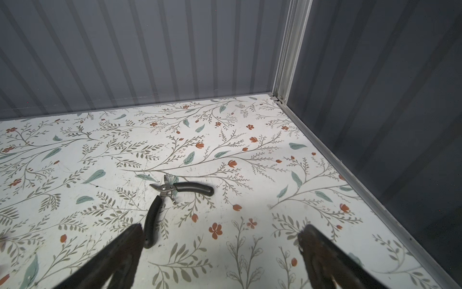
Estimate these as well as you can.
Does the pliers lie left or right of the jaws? From the hand's current position, the pliers is to the left.
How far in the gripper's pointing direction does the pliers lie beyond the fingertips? For the fingertips to be even with the pliers, the arm must advance 0.116 metres.
